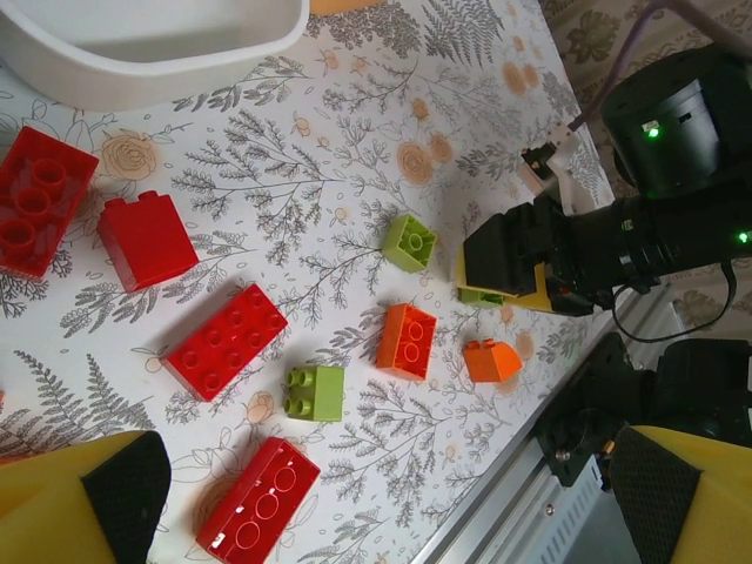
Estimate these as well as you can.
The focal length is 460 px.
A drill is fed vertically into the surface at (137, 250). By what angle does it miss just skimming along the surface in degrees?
89
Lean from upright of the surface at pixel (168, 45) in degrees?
89
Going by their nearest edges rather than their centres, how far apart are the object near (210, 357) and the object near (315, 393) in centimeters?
2.3
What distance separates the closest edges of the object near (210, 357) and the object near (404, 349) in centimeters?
8.0
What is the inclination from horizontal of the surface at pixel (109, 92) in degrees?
79
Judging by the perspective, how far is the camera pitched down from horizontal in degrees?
51
